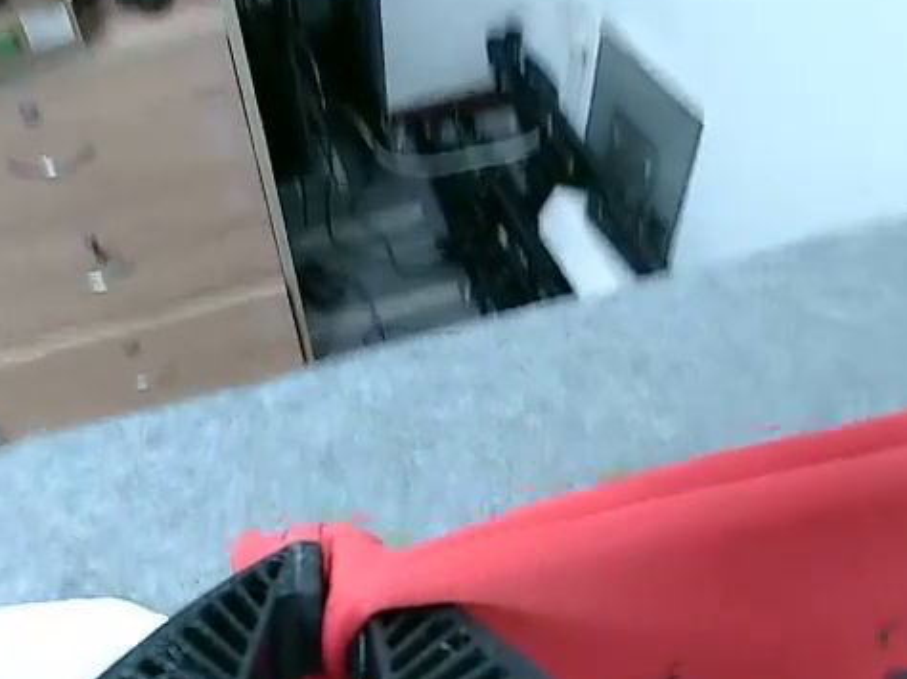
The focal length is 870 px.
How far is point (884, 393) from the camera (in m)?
0.479
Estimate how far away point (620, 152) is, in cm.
124.3
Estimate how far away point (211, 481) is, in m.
0.531
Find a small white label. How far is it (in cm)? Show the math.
Pixel: (48, 23)
Opposite edges: (25, 34), (69, 20)
Size in pixels = √((69 − 25)² + (34 − 20)²) = 46 px
Actual size ≈ 5.5 cm
Depth = focal length × actual size / size in pixels = 870 × 5.5 / 46 = 104.0 cm
